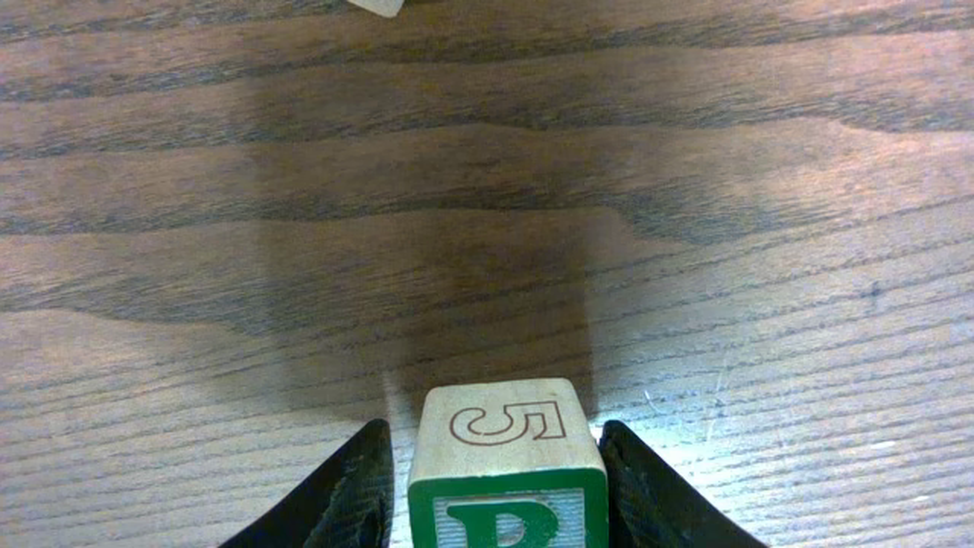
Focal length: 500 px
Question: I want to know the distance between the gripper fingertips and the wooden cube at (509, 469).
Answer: approximately 2.2 cm

